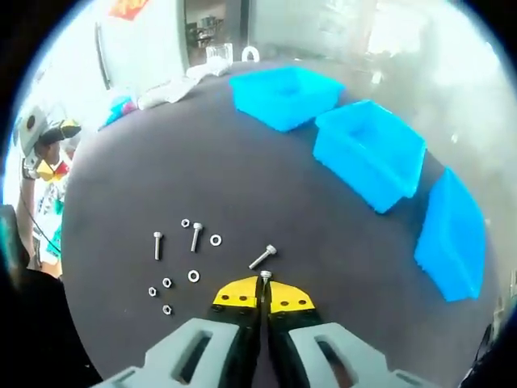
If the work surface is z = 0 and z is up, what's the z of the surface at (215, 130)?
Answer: 0.000 m
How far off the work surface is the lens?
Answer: 0.135 m
